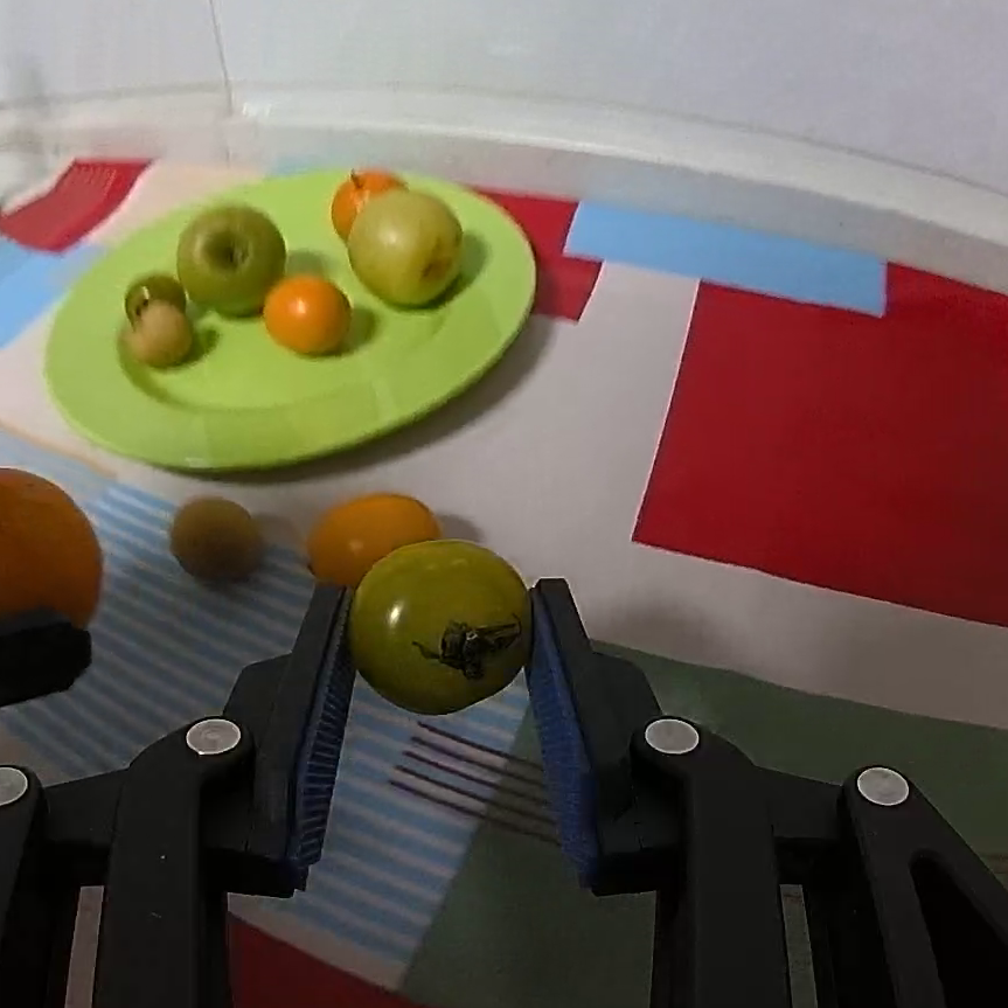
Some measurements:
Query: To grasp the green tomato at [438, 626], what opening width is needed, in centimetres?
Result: about 2.8 centimetres
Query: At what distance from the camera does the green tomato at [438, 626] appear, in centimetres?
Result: about 10.2 centimetres
